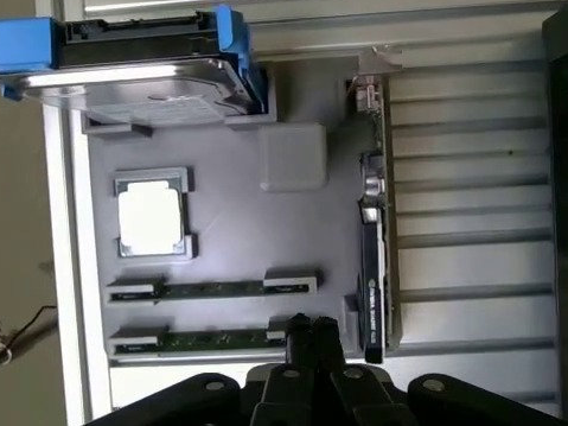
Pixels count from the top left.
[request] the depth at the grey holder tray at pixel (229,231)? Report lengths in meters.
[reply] Approximately 0.331 meters.
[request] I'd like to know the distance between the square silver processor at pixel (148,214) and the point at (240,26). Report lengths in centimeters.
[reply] That's roughly 17.9 centimeters.
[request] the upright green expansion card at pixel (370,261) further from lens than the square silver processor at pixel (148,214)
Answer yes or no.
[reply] No
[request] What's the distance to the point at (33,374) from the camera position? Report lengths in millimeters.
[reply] Close to 1235 millimeters.
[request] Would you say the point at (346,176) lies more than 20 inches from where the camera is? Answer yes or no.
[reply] No
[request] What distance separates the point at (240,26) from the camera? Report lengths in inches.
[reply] The camera is 6.8 inches from the point at (240,26).
